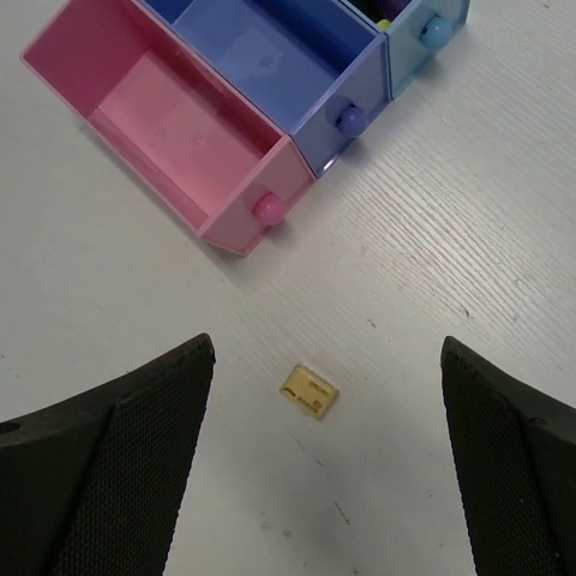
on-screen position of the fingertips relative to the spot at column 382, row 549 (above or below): Above.
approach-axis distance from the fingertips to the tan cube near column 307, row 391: 6.2 cm.
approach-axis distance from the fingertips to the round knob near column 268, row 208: 13.9 cm.
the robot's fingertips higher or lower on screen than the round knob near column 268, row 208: Lower.
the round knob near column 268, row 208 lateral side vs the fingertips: Left.
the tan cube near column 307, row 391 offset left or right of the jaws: Left by 1.9 cm.
